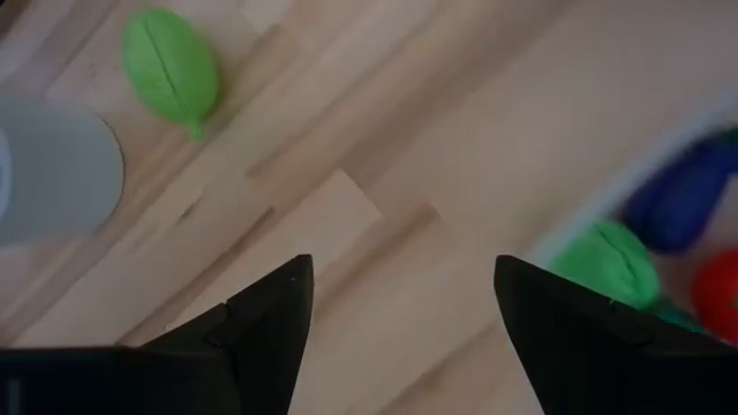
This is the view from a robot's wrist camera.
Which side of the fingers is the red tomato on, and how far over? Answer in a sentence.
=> The sideways correction needed to align the end effector with the red tomato is 15.9 cm to the right.
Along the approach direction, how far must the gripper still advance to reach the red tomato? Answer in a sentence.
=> Along the gripper's pointing direction, the red tomato lies ahead of the fingertips by 6.2 cm.
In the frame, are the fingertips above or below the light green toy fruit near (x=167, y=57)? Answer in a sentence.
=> In the frame, the fingertips are below the light green toy fruit near (x=167, y=57).
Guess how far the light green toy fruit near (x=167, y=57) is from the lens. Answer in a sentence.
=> The depth of the light green toy fruit near (x=167, y=57) is 20.4 cm.
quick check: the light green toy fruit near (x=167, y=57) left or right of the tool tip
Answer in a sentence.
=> From the hand's current position, the light green toy fruit near (x=167, y=57) is to the left.
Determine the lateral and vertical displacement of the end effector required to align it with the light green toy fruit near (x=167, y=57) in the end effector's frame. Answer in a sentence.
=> The in-plane displacement from the gripper axis to the light green toy fruit near (x=167, y=57) amounts to 12.3 cm to the left and 6.5 cm up.
